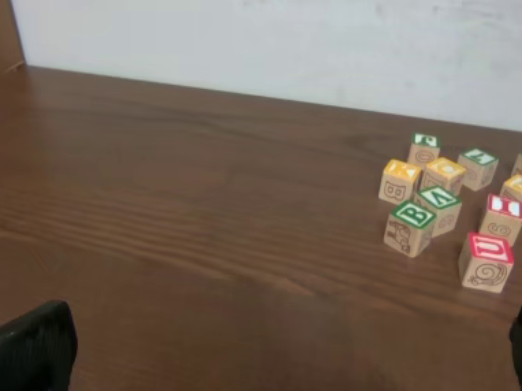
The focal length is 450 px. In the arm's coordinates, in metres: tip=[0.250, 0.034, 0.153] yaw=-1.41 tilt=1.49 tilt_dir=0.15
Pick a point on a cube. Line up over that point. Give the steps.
Cube: pixel (437, 201)
Going straight down, the gripper lands: below the image
Offset right in the image ≈ 0.138 m
Offset up in the image ≈ 0.249 m
Image right, in the arm's axes = (cos(yaw), sin(yaw)) = (cos(-1.41), sin(-1.41)) = (0.160, -0.987)
Image up, in the arm's axes = (-sin(yaw), cos(yaw)) = (0.987, 0.160)
Move = offset right × image right + offset up × image up = 0.138 × (0.160, -0.987) + 0.249 × (0.987, 0.160) = (0.268, -0.096) m
New position = tip + move = (0.250, 0.034) + (0.268, -0.096) = (0.518, -0.062) m
Length of the move = √(0.268² + (-0.096)²) = 0.285 m
Already lined up (within 0.02 m)? 0.285 ≥ 0.02, so no
